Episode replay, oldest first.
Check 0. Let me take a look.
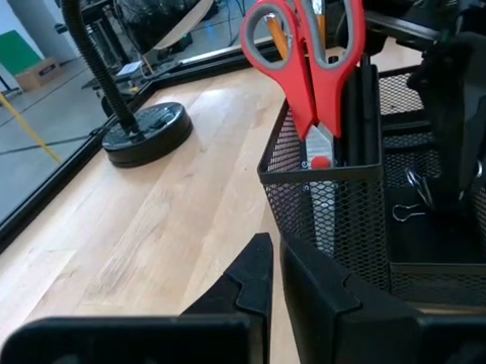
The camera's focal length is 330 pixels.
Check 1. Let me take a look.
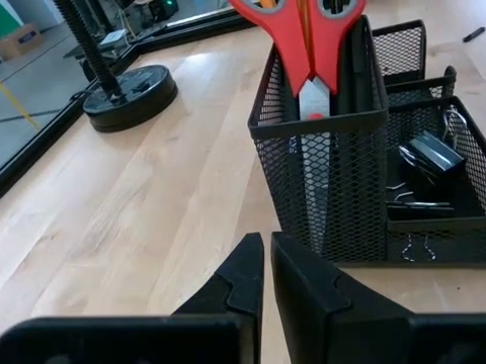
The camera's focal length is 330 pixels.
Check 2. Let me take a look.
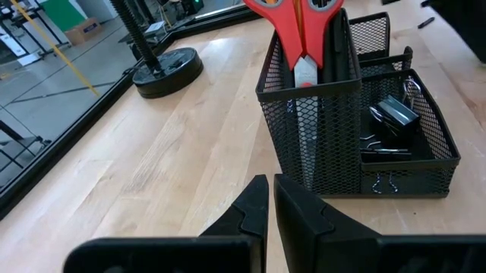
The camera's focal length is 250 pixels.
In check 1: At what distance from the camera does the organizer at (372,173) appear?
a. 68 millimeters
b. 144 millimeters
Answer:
b
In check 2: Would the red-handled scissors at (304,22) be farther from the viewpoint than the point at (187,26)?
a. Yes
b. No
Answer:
b
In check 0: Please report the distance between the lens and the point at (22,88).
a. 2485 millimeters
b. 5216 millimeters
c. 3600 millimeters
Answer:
b
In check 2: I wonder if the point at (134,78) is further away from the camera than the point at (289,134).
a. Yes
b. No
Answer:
a
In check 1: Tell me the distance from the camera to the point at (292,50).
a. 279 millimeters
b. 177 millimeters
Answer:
b
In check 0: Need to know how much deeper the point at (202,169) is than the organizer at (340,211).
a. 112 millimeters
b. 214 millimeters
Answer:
b
